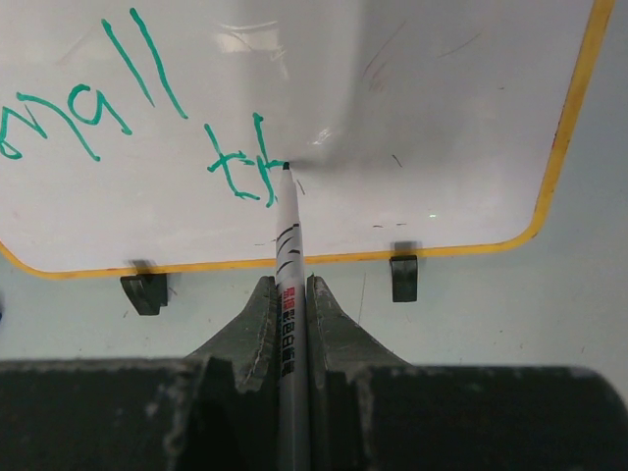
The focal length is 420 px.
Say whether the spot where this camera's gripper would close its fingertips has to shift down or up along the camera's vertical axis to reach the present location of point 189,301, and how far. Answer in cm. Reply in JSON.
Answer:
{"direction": "down", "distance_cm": 2.5}

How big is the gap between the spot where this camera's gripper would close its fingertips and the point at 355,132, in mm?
74

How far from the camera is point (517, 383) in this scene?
0.034 m

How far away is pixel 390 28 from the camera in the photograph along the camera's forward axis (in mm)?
150

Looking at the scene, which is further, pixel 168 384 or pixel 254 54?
pixel 254 54

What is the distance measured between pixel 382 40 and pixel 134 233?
0.160 metres

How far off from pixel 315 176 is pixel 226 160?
0.138ft

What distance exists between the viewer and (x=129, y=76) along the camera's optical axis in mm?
166

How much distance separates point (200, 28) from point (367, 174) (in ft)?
0.302

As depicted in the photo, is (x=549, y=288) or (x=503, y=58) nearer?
(x=503, y=58)

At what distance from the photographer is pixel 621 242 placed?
0.231 m

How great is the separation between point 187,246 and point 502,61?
0.573 feet

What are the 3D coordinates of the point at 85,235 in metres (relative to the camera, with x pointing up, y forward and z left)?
(0.000, 0.232, 0.129)

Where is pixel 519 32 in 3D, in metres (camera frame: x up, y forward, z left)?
(0.070, 0.148, -0.071)

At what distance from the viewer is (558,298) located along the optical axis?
235 millimetres

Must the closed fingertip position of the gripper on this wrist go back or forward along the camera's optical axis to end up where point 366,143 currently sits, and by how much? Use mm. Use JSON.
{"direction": "forward", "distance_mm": 35}

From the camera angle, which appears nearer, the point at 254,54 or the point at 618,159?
the point at 254,54

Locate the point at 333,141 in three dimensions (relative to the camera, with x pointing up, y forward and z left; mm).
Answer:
(41, 185, -8)

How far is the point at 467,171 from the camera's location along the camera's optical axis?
0.627 ft

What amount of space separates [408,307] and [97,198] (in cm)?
18.1

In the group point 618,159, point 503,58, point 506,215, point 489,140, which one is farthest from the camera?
point 618,159

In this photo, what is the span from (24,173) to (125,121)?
0.068 meters

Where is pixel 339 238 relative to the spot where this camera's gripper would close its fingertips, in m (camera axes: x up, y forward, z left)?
(0.016, 0.075, -0.020)

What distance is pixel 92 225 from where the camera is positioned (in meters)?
0.226

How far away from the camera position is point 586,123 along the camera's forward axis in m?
0.234

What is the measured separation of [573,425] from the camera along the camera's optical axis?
32 millimetres

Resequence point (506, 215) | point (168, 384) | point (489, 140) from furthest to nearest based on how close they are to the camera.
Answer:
point (506, 215)
point (489, 140)
point (168, 384)
